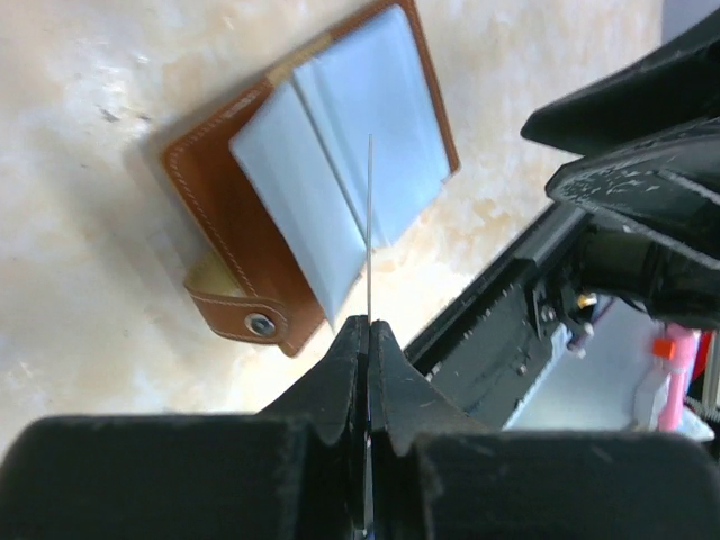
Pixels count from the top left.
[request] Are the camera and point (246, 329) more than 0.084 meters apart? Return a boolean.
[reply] True
